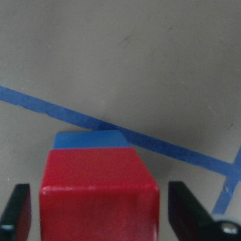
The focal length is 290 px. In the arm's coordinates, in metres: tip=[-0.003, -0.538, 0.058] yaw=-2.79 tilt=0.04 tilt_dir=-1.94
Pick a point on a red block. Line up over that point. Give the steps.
Red block: at (98, 203)
Where the gripper would land: (98, 196)
Error right in the picture: about -0.003 m
Error up in the picture: about 0.013 m (measured in the arm's xy plane; from this camera angle, the point appears below the landing spot)
Picture right, in the arm's axes = (cos(yaw), sin(yaw)) = (cos(-2.79), sin(-2.79)) = (-0.939, -0.344)
Picture up, in the arm's axes = (-sin(yaw), cos(yaw)) = (0.344, -0.939)
Move = error right * picture right + error up * picture up = -0.003 * (-0.939, -0.344) + 0.013 * (0.344, -0.939) = (0.007, -0.011) m
Target = tip + move = (-0.003, -0.538) + (0.007, -0.011) = (0.004, -0.549) m
Distance to move = sqrt(0.007^2 + (-0.011)^2) = 0.013 m
Lined up to begin with (within 0.02 m)? 0.013 < 0.02, so yes
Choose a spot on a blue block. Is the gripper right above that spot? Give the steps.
Blue block: at (91, 138)
Where the gripper would land: (98, 196)
Error right in the picture: about -0.001 m
Error up in the picture: about 0.023 m
Picture right, in the arm's axes = (cos(yaw), sin(yaw)) = (cos(-2.79), sin(-2.79)) = (-0.939, -0.344)
Picture up, in the arm's axes = (-sin(yaw), cos(yaw)) = (0.344, -0.939)
Move = error right * picture right + error up * picture up = -0.001 * (-0.939, -0.344) + 0.023 * (0.344, -0.939) = (0.009, -0.021) m
Target = tip + move = (-0.003, -0.538) + (0.009, -0.021) = (0.006, -0.559) m
Distance to move = sqrt(0.009^2 + (-0.021)^2) = 0.023 m
Lined up (within 0.02 m)? 0.023 >= 0.02, so no
